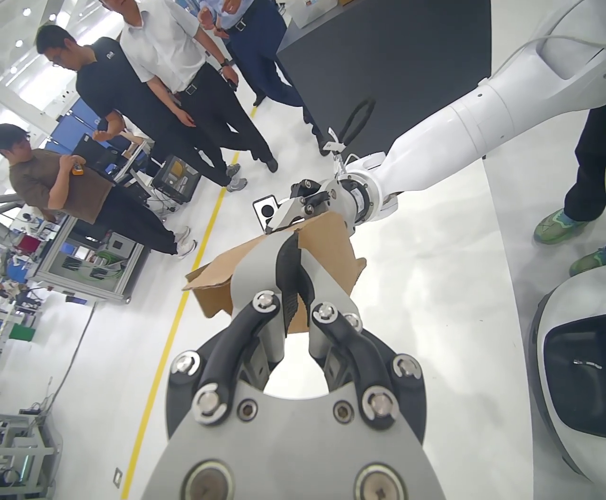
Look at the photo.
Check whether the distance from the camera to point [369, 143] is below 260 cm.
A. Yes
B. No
A
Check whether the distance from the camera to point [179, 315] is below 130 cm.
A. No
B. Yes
A
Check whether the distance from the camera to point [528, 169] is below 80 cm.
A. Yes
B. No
B
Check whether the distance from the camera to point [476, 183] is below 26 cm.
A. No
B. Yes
A
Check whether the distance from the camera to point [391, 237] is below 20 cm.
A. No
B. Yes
A
